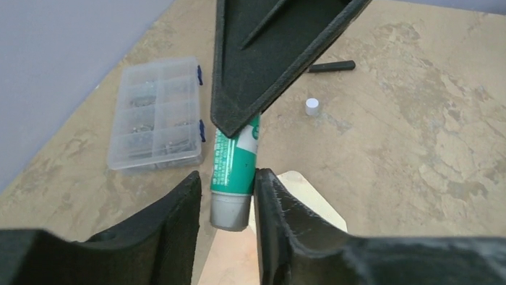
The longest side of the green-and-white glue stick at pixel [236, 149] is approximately 0.039m.
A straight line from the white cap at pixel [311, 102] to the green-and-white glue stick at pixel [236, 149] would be 0.374m long.
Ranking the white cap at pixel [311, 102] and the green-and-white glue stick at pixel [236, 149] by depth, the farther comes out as the white cap.
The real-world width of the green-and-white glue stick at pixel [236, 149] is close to 0.017m.
